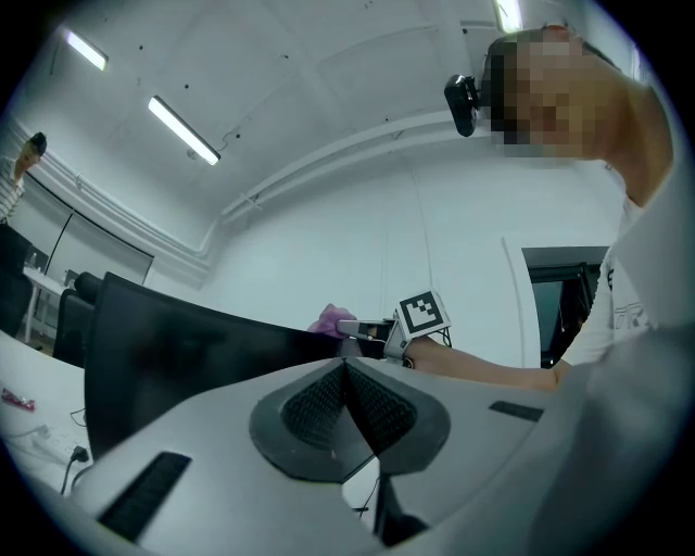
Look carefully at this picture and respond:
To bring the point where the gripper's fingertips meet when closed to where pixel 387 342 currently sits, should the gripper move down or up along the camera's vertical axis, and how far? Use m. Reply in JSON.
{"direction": "down", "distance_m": 0.042}

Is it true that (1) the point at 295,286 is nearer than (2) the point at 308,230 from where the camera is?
Yes

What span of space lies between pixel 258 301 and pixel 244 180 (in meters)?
2.130

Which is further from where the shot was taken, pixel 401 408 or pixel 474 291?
pixel 474 291

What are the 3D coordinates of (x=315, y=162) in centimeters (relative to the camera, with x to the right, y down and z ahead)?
(-34.4, -130.7, 162.1)

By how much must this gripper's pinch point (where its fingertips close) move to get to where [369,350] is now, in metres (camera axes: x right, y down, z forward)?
(0.035, 0.078, 0.170)

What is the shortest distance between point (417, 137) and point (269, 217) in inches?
86.66

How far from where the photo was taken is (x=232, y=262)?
7.714 ft

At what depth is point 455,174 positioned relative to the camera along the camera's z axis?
1.178 m

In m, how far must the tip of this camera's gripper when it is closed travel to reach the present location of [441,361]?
0.176

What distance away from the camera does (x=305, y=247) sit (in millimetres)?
1648

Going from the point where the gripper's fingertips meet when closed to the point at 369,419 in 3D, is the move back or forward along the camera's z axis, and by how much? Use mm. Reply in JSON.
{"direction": "back", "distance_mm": 33}

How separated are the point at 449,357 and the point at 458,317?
80.3cm

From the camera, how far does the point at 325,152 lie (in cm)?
137.4

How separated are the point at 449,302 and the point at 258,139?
9.382 ft

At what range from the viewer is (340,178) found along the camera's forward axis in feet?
6.225

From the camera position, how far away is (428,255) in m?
1.046

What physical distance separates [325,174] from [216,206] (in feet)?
7.614

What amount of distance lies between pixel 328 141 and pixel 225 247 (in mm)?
2649

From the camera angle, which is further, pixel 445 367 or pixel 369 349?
pixel 369 349

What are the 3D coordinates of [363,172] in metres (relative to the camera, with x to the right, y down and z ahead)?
(0.207, -1.256, 1.751)

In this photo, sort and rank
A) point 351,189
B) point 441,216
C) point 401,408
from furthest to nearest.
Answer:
point 351,189, point 441,216, point 401,408

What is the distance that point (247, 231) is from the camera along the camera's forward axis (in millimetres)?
2548

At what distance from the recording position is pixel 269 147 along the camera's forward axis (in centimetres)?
182.4

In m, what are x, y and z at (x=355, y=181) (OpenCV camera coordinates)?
(0.112, -1.101, 1.728)

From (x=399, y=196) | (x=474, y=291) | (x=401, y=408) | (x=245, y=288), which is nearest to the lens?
(x=401, y=408)

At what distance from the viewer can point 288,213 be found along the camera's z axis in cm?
211.4
